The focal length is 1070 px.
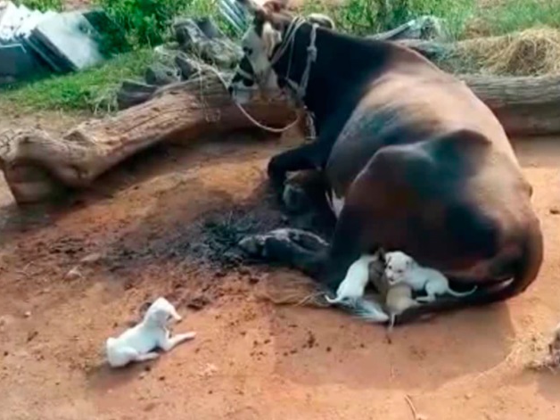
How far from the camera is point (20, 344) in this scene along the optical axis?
4951 millimetres

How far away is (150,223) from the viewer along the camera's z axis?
19.6ft

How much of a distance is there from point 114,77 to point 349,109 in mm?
3113

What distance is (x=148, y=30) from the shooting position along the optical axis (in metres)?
9.49

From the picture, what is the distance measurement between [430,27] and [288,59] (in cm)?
254

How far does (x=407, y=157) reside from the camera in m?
4.96

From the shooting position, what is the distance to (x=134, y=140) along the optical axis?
657cm

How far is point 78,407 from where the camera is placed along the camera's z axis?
174 inches

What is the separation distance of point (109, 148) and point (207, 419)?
2.54 m

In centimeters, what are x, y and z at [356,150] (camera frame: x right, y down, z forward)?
(40, -31, 560)

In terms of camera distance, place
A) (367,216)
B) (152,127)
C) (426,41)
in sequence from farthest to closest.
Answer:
(426,41)
(152,127)
(367,216)

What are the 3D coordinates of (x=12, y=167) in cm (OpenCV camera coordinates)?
(-151, -24, 608)

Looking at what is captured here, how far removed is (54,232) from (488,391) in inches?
109

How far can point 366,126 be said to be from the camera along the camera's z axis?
223 inches

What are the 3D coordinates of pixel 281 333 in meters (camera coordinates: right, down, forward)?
(0.01, 0.56, 4.80)

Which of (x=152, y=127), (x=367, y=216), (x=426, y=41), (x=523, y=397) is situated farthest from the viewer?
(x=426, y=41)

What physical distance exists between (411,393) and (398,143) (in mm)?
1443

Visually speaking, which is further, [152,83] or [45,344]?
[152,83]

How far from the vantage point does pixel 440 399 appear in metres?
4.27

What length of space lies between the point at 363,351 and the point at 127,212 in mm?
2068

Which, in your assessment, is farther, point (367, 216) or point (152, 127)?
point (152, 127)

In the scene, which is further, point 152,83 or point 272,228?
point 152,83

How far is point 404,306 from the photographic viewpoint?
4.82 m
